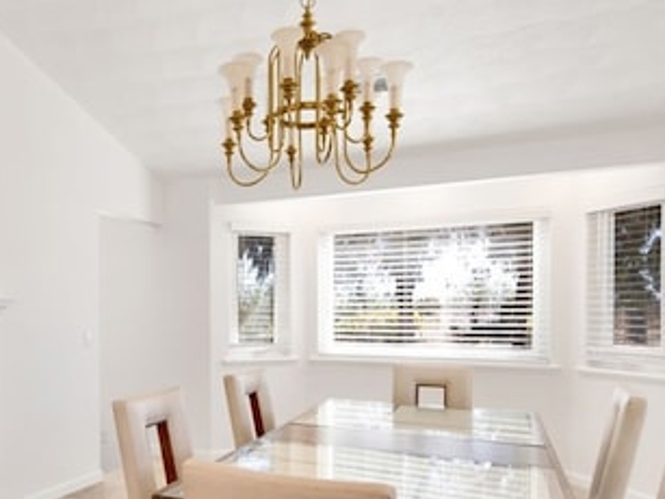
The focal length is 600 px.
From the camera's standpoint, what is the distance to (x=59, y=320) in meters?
3.82

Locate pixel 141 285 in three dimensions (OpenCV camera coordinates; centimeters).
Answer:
(-171, 31, 512)

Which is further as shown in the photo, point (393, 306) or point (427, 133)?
point (393, 306)

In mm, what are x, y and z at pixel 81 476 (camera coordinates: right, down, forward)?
(-1798, 1627, 3904)

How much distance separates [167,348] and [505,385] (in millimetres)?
2686

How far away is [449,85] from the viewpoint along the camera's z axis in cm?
385

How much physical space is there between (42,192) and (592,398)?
407cm

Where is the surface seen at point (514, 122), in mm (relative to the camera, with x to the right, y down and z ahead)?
(1072, -765, 4259)

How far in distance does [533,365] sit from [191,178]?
120 inches

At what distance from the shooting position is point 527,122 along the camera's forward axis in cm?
425

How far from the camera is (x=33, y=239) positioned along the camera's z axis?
3.62m

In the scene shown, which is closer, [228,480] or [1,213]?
[228,480]

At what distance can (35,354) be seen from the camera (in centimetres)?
358

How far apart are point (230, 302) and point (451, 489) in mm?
3573

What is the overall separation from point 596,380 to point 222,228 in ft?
9.86

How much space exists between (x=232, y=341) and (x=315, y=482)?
13.4ft

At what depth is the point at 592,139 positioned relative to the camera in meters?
4.37

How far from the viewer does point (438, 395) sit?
15.1ft

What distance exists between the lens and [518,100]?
4.01m

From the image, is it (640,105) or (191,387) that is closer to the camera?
(640,105)

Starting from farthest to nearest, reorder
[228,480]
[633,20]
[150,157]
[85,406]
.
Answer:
[150,157] → [85,406] → [633,20] → [228,480]

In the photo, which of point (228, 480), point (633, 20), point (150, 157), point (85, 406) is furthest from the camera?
point (150, 157)

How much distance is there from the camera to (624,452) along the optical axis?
234 centimetres
